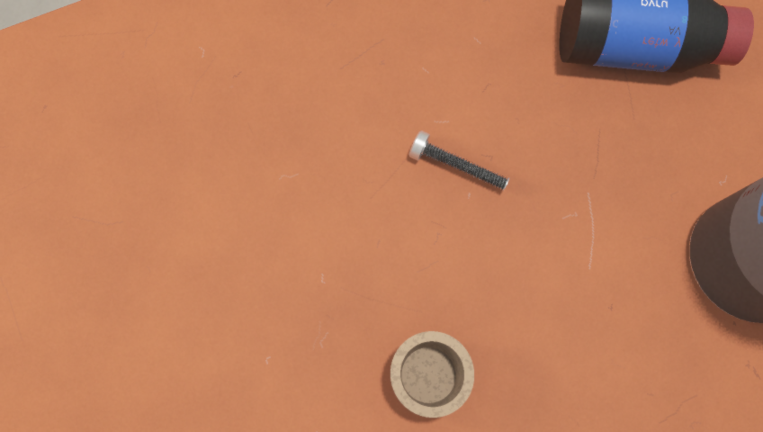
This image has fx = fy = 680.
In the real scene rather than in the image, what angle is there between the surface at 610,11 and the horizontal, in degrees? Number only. 14
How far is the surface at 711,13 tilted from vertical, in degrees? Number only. 64
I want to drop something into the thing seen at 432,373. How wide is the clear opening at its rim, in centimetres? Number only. 2.9
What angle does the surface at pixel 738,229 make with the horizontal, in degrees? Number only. 90
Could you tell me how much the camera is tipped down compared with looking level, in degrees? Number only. 75
